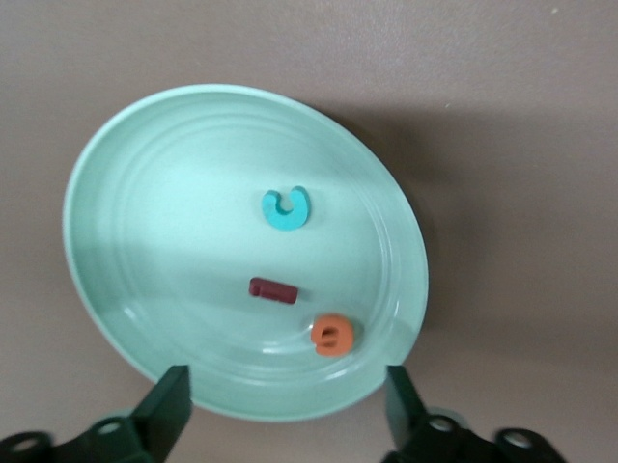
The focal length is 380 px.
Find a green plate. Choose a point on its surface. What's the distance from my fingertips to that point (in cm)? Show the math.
Where the fingertips would meet: pixel (288, 377), depth ~ 16.4 cm
Green plate: pixel (117, 174), depth ~ 19.3 cm
Forward = object depth - fingertip depth = 19.3 - 16.4 = 2.9 cm
Right of the fingertips ~ -9.1 cm
Down from the fingertips ~ -9.4 cm
Total distance = sqrt(forward**2 + right**2 + down**2) = sqrt(2.9**2 + (-9.1)**2 + (-9.4)**2) = 13.4 cm
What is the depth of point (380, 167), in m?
0.159
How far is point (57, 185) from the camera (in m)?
0.223
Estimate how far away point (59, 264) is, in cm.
24.7
